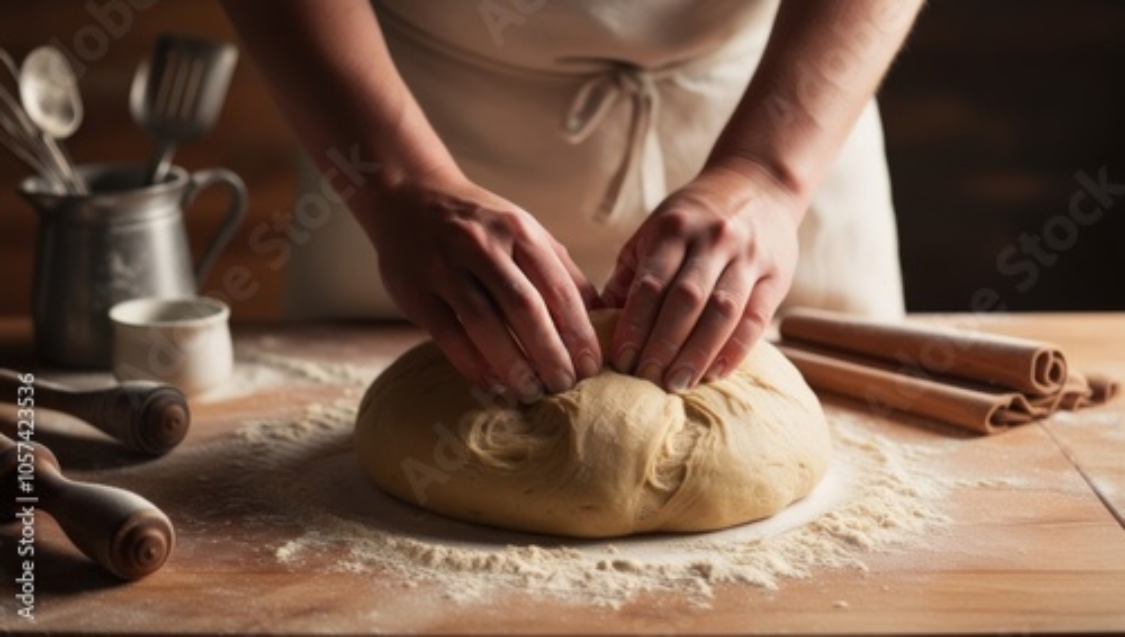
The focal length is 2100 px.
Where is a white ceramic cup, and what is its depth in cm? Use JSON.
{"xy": [172, 343], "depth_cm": 152.5}
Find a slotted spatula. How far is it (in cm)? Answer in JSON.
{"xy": [181, 93], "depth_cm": 166.4}
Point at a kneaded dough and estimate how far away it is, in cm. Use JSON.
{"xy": [595, 446], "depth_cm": 130.7}
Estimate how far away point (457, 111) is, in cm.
162.0
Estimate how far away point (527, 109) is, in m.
1.604
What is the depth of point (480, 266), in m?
1.326
